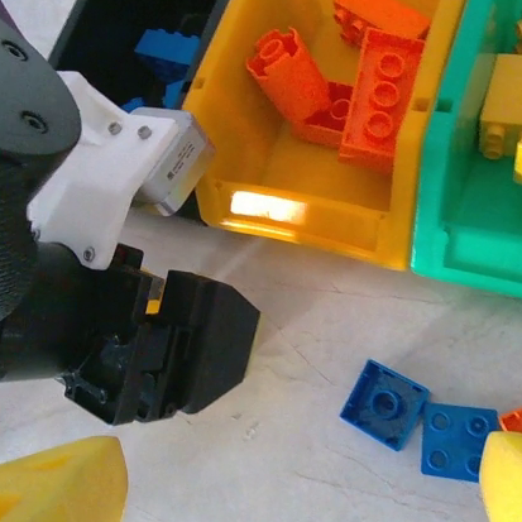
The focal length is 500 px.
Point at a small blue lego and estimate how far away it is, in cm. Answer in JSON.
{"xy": [166, 51], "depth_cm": 33.4}
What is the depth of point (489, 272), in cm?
21.7
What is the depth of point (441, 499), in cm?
23.1
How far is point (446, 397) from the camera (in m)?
0.243
